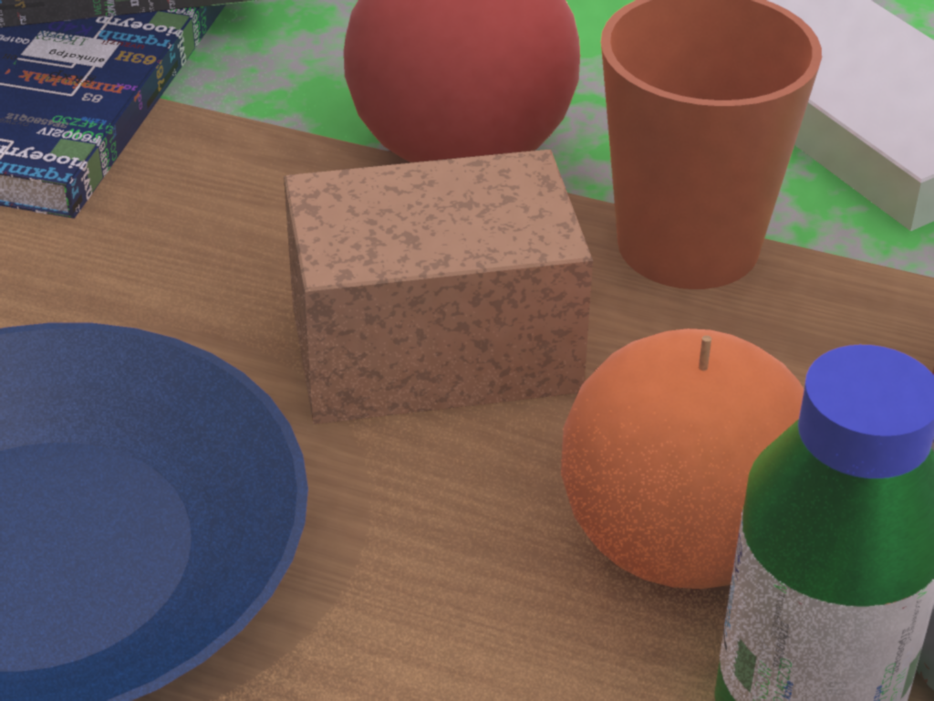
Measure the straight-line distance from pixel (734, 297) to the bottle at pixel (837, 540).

205 mm

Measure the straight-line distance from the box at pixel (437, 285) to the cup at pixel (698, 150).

96 mm

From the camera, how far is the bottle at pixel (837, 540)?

407 mm

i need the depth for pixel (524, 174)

562 mm

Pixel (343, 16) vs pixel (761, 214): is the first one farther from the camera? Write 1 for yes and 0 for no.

1

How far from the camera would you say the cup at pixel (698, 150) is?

560 mm

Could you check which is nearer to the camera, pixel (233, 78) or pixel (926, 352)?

pixel (926, 352)

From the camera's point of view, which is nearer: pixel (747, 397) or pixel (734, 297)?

pixel (747, 397)

